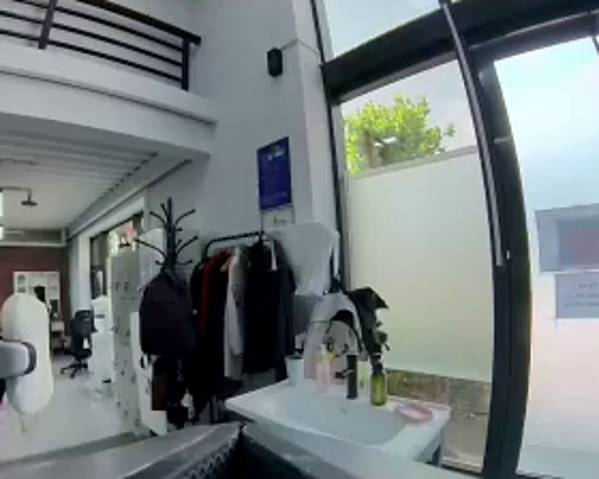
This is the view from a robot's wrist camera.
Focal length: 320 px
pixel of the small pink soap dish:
(x=422, y=413)
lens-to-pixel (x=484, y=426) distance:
5ft
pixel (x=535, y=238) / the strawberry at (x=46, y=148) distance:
not visible
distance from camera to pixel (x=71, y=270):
16ft
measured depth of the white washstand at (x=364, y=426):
3ft
